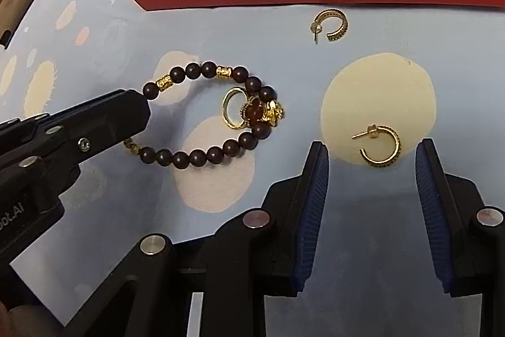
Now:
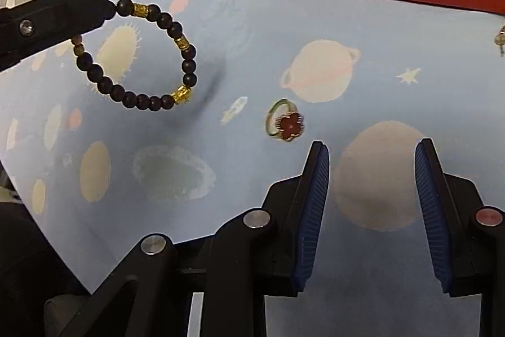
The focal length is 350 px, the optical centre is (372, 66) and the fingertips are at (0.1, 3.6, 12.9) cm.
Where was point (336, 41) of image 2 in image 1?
[182, 51]
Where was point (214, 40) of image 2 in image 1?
[103, 64]
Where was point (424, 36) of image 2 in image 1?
[252, 35]
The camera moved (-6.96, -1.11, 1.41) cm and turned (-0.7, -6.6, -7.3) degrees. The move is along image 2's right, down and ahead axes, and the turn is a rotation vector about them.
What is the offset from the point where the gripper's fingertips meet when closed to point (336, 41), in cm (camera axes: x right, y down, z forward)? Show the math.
Same point in image 1: (182, 51)
Lens distortion: too large to triangulate
Depth ≈ 18.6 cm
Right of the camera = (x − centre x) × depth ÷ focal length = (336 − 372) × 18.6 ÷ 350 = -1.9 cm
Down from the camera = (y − centre y) × depth ÷ focal length = (41 − 66) × 18.6 ÷ 350 = -1.3 cm
From the fingertips = (right, down, depth) − fingertips = (-1.9, -1.3, 18.6) − (0.1, 3.6, 12.9) = (-2.0, -4.9, 5.7) cm
If I closed now, would that point be between the fingertips? no
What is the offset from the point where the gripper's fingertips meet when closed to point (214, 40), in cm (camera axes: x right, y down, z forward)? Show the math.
Same point in image 1: (103, 64)
Lens distortion: too large to triangulate
Depth ≈ 21.1 cm
Right of the camera ≈ -10.3 cm
Down from the camera ≈ -1.7 cm
From the fingertips = (right, down, depth) − fingertips = (-10.3, -1.7, 21.1) − (0.1, 3.6, 12.9) = (-10.4, -5.3, 8.2) cm
If I closed now, would that point be between the fingertips? no
